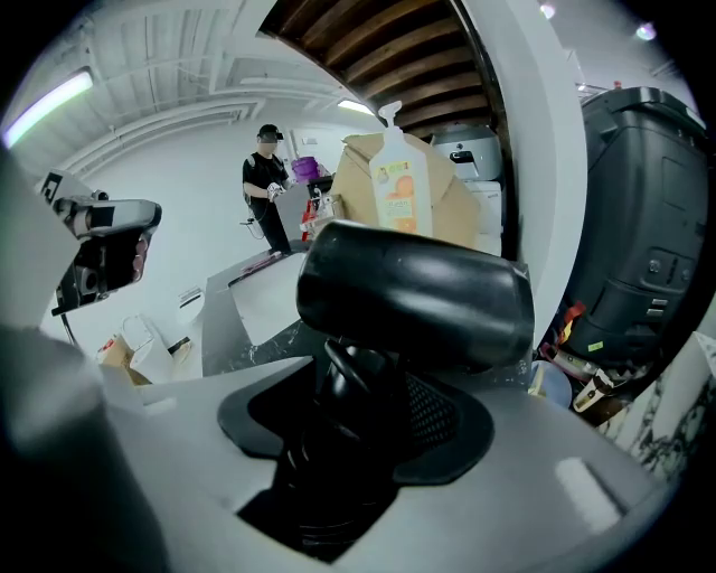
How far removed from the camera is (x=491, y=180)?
2.826 ft

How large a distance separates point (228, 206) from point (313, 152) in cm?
162.0

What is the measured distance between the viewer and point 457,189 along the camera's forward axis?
0.519 metres

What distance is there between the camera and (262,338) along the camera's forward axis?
0.237 m

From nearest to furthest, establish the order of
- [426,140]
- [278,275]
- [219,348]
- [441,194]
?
[219,348]
[441,194]
[278,275]
[426,140]

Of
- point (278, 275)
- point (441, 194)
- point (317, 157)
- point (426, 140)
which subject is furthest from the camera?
point (317, 157)

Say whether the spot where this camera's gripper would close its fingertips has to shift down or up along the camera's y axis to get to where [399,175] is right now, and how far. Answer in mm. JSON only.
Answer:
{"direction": "up", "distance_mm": 235}

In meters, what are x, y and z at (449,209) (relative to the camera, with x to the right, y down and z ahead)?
(0.259, -0.202, 0.424)

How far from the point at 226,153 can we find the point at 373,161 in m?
2.642

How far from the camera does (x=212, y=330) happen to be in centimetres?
27.6

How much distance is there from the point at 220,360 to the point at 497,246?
919 millimetres

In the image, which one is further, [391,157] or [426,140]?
[426,140]

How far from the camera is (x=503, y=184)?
882mm

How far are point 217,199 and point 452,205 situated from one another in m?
2.574

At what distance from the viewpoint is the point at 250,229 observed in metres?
2.072

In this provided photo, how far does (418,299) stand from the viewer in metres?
0.065

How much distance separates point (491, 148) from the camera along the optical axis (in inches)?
30.87

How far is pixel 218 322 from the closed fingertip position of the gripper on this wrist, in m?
0.352

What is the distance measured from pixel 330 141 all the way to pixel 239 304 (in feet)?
10.988

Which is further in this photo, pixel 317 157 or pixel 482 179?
pixel 317 157

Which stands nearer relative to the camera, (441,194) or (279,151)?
(441,194)

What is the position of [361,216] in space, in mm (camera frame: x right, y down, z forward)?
(13, -196, 492)

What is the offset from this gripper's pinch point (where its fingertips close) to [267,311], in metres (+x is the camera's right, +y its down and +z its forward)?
(-0.172, 0.008, 0.205)

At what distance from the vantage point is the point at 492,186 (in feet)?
2.139

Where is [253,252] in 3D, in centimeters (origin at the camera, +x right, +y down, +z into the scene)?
(-147.9, -40.9, 216.3)

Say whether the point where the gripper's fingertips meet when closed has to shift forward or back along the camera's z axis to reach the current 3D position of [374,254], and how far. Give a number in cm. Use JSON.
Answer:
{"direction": "back", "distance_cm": 3.7}

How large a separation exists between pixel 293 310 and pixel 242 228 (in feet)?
7.764
